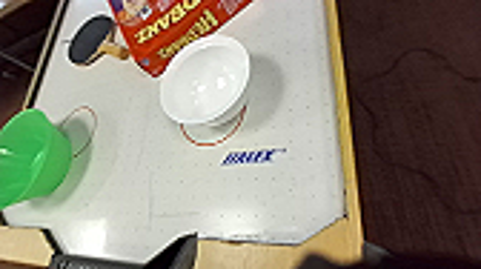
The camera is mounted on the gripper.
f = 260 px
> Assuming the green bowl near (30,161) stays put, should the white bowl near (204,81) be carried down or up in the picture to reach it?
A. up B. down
B
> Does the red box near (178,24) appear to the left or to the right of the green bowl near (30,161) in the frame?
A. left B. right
B
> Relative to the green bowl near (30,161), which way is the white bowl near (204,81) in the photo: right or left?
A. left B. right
B
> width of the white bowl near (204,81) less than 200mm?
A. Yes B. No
A
